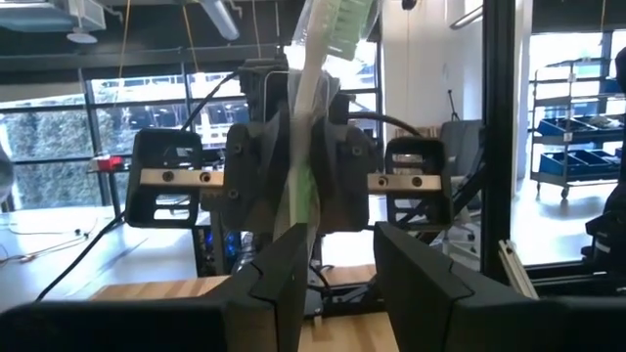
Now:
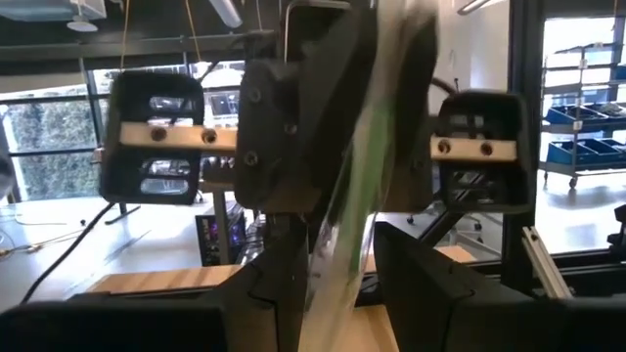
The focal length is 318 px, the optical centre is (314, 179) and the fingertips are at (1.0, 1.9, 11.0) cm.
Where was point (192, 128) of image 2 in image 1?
[192, 171]
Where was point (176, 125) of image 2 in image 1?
[181, 169]
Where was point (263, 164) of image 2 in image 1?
[241, 198]
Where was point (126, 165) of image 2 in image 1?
[144, 199]
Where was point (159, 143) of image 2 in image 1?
[169, 182]
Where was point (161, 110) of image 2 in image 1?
[169, 156]
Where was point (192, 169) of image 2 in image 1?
[193, 201]
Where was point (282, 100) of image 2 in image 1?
[255, 150]
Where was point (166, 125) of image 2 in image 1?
[174, 169]
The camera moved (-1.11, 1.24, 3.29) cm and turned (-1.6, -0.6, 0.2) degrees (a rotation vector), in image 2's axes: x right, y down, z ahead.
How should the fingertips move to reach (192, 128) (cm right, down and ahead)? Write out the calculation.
Match in image 1: (192, 171)
Lens distortion: small
Without the rotation = (192, 171) rotated by (1.6, 0.6, -0.2) degrees = (196, 163)
Shift in y = 163 - 128 = 35 px
Pixels from centre = 163 - 179 = -16 px
Depth = (focal length * move down - pixels from centre * move ahead) / shift = (318 * 1.24 - (-16) * 3.29) / 35 = (394.32 - (-52.64)) / 35 = 446.96 / 35 = 12.8 cm
Right of the camera = (x - centre x) * depth / focal length = (192 - 314) * 12.8 / 318 = -4.9 cm
Down from the camera = (y - centre y) * depth / focal length = (128 - 179) * 12.8 / 318 = -2.1 cm
From the fingertips = (right, down, depth) - fingertips = (-4.9, -2.1, 12.8) - (1.0, 1.9, 11.0) = (-5.9, -4.0, 1.8) cm
Between the fingers? no
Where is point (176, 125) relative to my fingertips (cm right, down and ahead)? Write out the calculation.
Match in image 1: (181, 169)
Lens distortion: small
Without the rotation = (181, 169) rotated by (1.6, 0.6, -0.2) degrees = (185, 161)
Shift in y = 161 - 125 = 36 px
Pixels from centre = 161 - 179 = -18 px
Depth = (focal length * move down - pixels from centre * move ahead) / shift = (318 * 1.24 - (-18) * 3.29) / 36 = (394.32 - (-59.22)) / 36 = 453.54 / 36 = 12.6 cm
Right of the camera = (x - centre x) * depth / focal length = (176 - 314) * 12.6 / 318 = -5.5 cm
Down from the camera = (y - centre y) * depth / focal length = (125 - 179) * 12.6 / 318 = -2.1 cm
From the fingertips = (right, down, depth) - fingertips = (-5.5, -2.1, 12.6) - (1.0, 1.9, 11.0) = (-6.5, -4.0, 1.6) cm
Between the fingers? no
